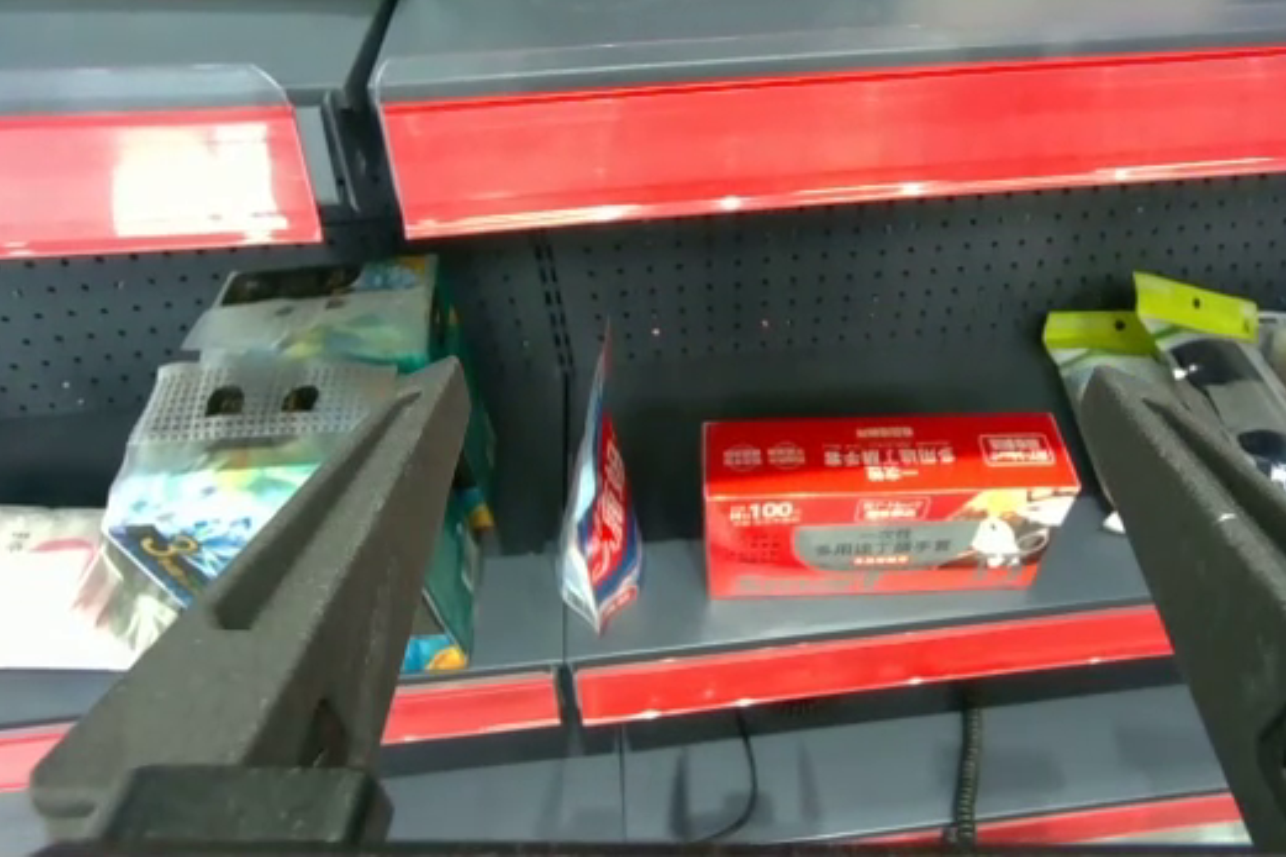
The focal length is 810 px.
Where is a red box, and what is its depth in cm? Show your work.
Position in the image: (914, 502)
Opposite edges: (707, 510), (1070, 500)
Size in pixels = √((1070 − 707)² + (510 − 500)²) = 363 px
Physical size ≈ 23.3 cm
Distance = focal length × physical size / size in pixels = 810 × 23.3 / 363 = 52.0 cm
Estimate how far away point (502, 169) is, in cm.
24.8
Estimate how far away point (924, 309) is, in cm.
73.7
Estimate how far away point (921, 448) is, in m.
0.530
